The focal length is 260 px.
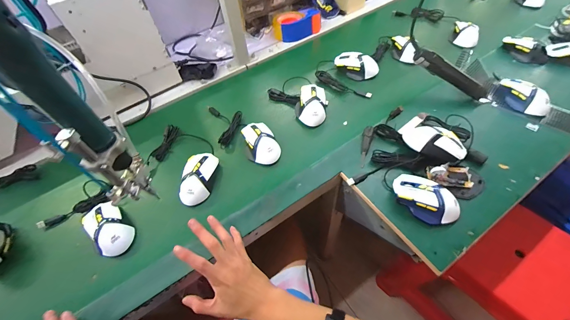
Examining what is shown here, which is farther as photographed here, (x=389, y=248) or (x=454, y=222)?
(x=389, y=248)

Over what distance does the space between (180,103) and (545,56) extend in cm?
101.5

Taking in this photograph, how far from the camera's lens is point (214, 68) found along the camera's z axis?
77.5 cm

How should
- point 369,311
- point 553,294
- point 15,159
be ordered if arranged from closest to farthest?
point 553,294, point 15,159, point 369,311

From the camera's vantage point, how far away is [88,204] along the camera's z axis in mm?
575

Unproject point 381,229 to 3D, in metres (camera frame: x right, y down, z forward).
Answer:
(0.201, 0.145, 0.544)

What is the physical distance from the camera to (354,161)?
56.7 centimetres

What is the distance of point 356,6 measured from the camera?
3.009ft

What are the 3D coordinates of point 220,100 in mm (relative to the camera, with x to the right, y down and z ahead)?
(-193, -177, 780)

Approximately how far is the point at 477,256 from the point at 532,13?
0.844m

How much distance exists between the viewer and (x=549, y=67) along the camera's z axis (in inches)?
27.90

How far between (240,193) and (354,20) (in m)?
0.748

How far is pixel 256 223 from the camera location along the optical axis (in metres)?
0.508

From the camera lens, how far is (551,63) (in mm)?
706

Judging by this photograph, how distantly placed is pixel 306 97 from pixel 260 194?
26.6 cm

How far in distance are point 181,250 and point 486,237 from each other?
841 millimetres

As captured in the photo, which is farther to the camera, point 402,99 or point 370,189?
point 402,99

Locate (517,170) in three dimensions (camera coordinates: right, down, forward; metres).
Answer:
(0.463, 0.020, 0.519)

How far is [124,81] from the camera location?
0.672 metres

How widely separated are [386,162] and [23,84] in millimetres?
550

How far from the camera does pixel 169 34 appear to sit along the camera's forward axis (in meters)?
0.910

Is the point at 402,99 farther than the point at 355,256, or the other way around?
the point at 355,256

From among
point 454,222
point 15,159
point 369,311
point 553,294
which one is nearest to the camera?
point 454,222
